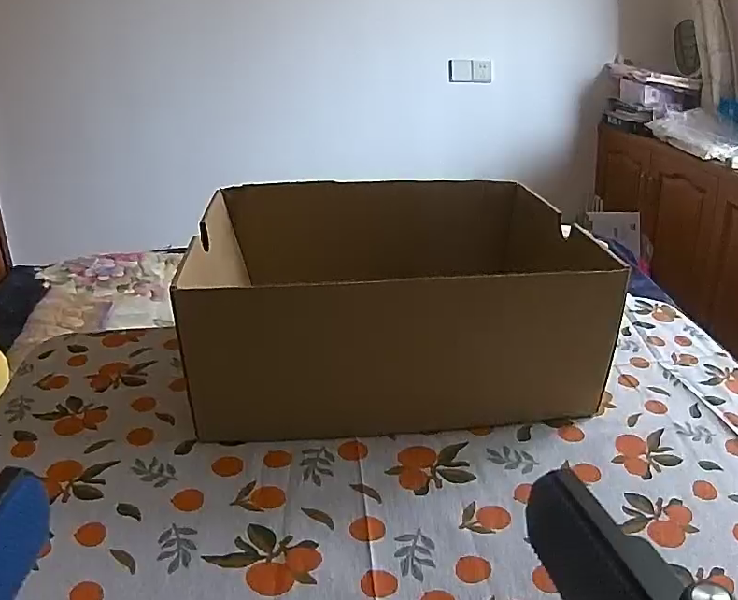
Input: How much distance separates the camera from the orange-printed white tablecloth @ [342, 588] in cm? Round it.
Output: 28
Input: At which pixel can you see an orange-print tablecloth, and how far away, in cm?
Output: [295, 588], 28 cm
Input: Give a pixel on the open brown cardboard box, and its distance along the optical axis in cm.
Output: [398, 345], 37 cm
